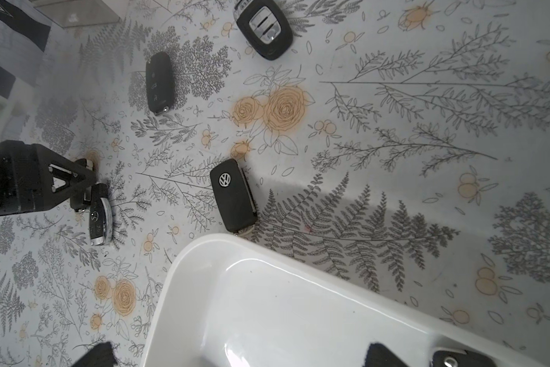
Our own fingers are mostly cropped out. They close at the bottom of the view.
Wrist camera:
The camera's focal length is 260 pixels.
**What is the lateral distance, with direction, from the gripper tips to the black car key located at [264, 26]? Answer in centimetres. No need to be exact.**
2 centimetres to the right.

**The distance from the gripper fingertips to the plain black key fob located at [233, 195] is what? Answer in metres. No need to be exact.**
0.16 metres.

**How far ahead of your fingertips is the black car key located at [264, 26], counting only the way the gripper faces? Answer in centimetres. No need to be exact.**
24 centimetres.

